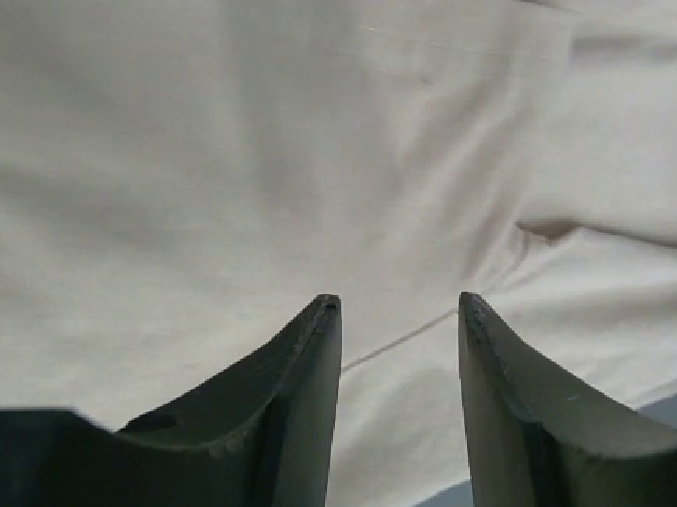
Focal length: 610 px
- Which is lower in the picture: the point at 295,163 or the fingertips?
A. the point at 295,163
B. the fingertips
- B.
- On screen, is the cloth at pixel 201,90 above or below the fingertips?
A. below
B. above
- B.
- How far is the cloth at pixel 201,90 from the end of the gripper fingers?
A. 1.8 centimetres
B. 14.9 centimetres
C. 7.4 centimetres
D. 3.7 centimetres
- C.
